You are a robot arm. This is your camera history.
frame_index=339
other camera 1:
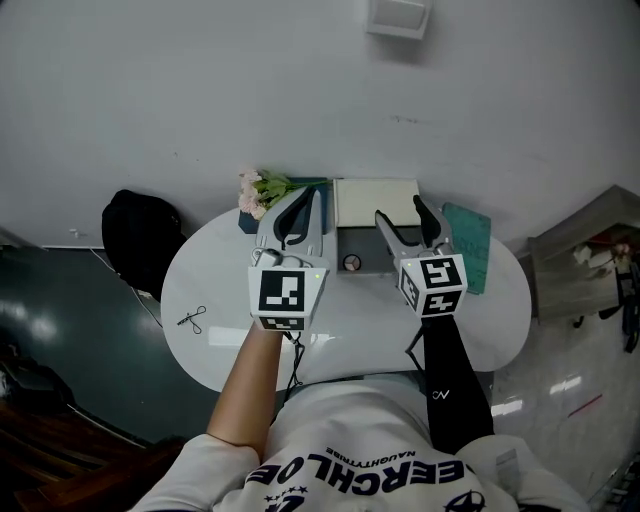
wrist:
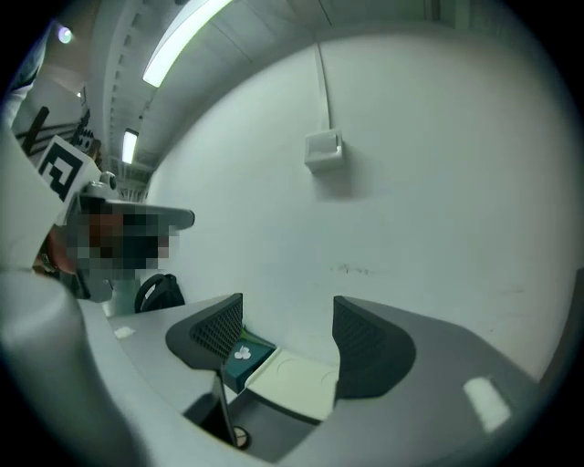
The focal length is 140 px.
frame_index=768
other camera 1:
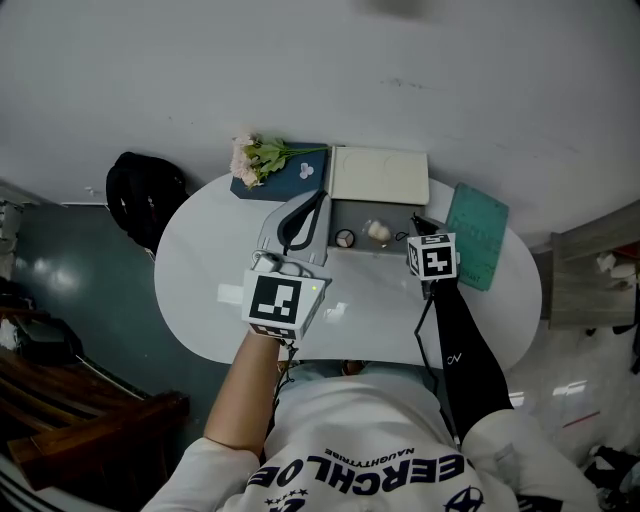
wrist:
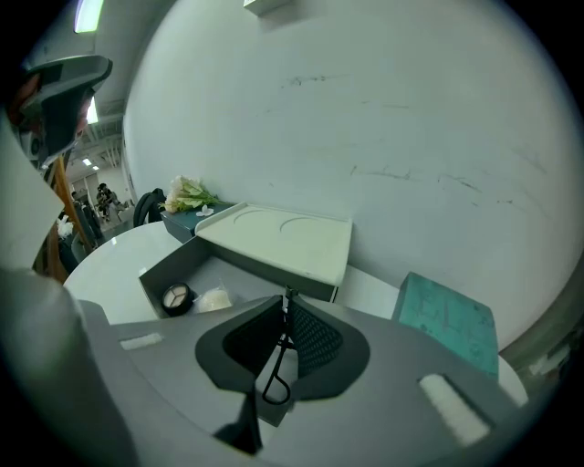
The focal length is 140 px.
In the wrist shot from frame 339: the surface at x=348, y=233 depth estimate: 27.2 cm
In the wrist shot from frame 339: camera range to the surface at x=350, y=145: 28.2 cm
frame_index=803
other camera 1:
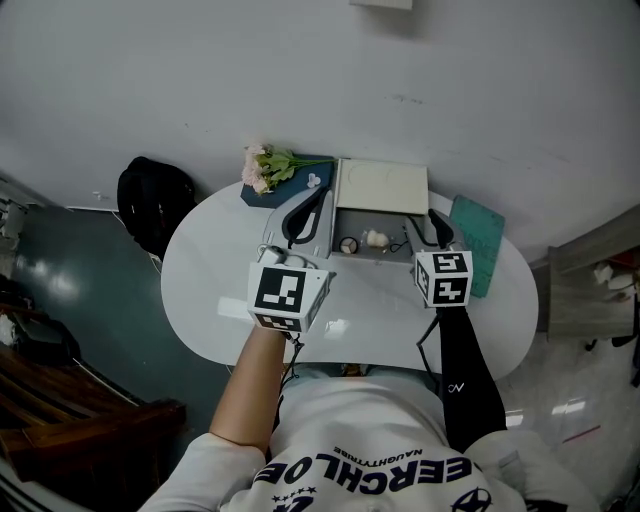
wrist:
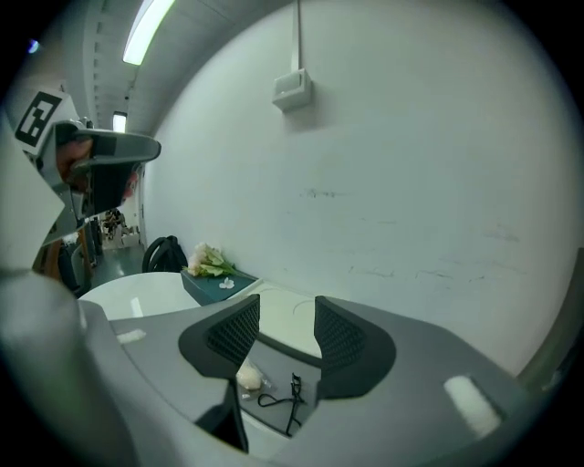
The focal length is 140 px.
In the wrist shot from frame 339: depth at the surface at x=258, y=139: 43.9 cm
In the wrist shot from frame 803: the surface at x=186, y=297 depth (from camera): 35.3 cm
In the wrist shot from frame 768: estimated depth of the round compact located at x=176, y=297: 15.2 cm
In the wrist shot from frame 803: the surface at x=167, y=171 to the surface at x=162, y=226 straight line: 49.4 cm
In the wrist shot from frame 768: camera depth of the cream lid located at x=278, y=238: 19.9 cm
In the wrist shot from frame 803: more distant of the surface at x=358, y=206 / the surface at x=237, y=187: the surface at x=237, y=187
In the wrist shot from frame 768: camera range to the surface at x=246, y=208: 30.0 cm
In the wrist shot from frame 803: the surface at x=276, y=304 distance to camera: 28.5 cm
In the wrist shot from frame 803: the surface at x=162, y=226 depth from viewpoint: 97.8 cm
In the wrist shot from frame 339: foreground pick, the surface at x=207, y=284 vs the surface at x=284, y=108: the surface at x=284, y=108
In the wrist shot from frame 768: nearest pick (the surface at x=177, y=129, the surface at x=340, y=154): the surface at x=340, y=154
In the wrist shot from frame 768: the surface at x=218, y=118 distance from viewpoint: 25.7 cm
